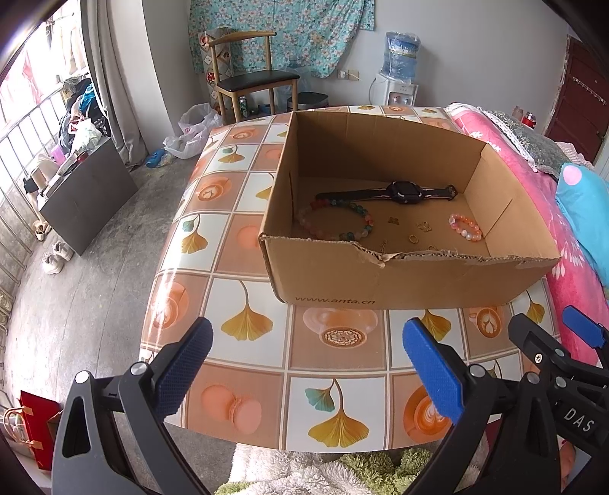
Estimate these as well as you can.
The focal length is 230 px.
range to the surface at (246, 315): 9 inches
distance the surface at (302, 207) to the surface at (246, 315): 6 inches
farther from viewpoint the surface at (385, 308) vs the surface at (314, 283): the surface at (385, 308)
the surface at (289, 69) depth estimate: 48 inches
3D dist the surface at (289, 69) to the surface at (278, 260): 65 inches
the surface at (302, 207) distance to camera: 12 inches
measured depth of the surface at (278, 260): 6 inches
